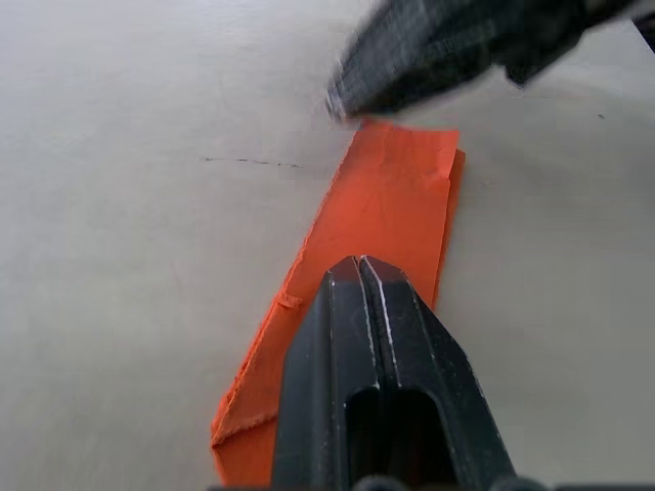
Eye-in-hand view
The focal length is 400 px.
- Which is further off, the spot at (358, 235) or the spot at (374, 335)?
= spot at (358, 235)
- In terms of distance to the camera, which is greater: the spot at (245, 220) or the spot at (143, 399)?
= spot at (245, 220)
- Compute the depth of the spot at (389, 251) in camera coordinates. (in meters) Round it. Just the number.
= 0.12
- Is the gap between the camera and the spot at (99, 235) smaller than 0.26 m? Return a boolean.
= true
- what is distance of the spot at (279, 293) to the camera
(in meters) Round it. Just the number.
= 0.11
